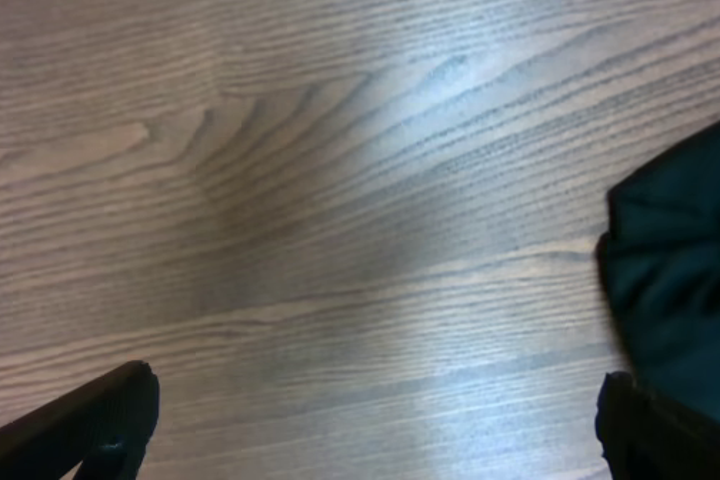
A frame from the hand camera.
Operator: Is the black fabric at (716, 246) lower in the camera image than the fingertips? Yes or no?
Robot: No.
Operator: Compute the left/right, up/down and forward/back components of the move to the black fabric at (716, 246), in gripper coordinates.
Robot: Right: 20.6 cm, down: 6.4 cm, forward: 17.7 cm.
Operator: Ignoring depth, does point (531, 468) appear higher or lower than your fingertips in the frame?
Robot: Lower.
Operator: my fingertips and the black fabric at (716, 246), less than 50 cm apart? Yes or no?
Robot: Yes.
